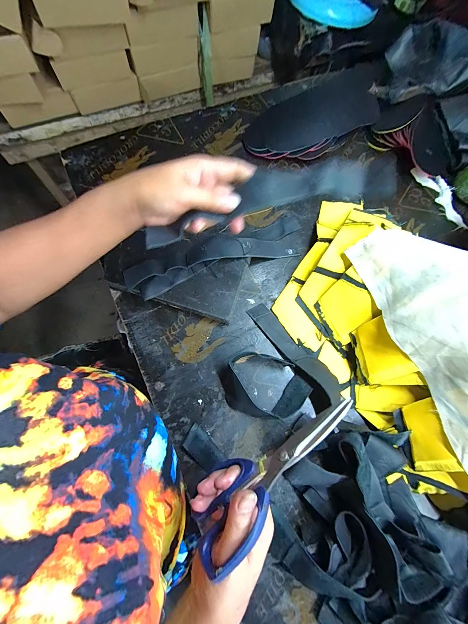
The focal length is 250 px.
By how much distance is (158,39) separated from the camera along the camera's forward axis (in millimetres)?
707

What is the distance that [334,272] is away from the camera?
37.3 cm

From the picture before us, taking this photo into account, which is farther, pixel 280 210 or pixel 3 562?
pixel 280 210

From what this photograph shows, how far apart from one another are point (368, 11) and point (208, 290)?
3.368 feet

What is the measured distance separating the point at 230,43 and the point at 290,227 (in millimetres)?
773

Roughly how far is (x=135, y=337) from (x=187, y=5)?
0.890 metres

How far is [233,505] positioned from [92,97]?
3.610ft

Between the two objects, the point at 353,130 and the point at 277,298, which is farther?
the point at 353,130

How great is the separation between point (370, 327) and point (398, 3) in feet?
3.691

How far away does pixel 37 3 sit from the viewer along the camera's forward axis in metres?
0.551

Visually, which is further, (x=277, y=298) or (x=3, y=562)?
(x=277, y=298)

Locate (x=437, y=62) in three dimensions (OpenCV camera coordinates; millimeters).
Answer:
(408, -500, 507)

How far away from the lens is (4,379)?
180 mm

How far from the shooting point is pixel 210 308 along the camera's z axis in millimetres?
377

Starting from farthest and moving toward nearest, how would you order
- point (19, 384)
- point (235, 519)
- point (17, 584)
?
point (235, 519), point (19, 384), point (17, 584)

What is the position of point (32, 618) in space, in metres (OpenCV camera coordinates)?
(-0.113, 0.171, 0.141)

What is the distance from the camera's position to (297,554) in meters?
0.283

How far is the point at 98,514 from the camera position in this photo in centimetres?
19.6

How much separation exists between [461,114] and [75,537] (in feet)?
2.738

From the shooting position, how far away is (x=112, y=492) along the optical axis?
218mm

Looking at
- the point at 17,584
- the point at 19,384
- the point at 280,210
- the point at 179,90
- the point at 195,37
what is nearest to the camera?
the point at 17,584

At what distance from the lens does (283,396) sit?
0.367 metres

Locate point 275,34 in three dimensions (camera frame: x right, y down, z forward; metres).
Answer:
(0.141, -0.941, 0.856)
